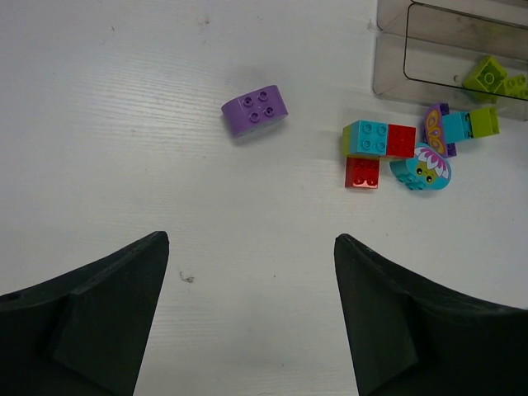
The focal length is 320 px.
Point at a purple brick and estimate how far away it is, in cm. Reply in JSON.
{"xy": [261, 107], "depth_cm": 31.2}
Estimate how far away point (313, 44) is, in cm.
36.4
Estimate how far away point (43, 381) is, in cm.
6.9
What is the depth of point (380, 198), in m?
0.38
